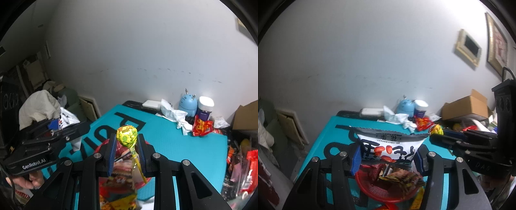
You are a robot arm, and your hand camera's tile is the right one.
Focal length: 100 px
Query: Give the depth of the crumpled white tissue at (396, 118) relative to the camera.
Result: Roughly 461 mm from the viewpoint.
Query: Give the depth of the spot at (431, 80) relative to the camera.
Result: Roughly 473 mm from the viewpoint.
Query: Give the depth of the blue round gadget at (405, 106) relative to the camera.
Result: Roughly 467 mm from the viewpoint.
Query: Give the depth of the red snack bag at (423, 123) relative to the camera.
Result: Roughly 452 mm from the viewpoint.
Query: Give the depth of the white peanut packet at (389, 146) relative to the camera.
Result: Roughly 86 mm from the viewpoint.
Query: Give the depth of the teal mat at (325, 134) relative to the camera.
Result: Roughly 341 mm from the viewpoint.
